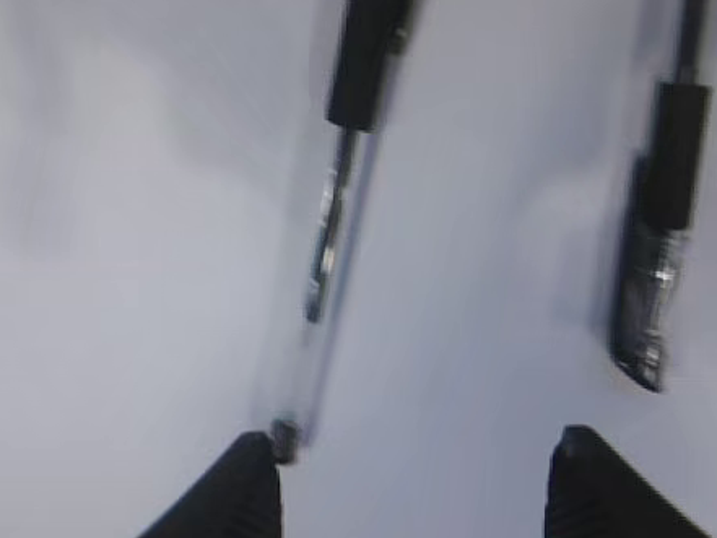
(1) How much does the wrist need to advance for the fingertips to be even with the thin dark shaft at x=693, y=7 in meters? Number only.
Solution: 0.067
(2) I need to center on the thin dark shaft at x=693, y=7. Shift left or right?
Solution: right
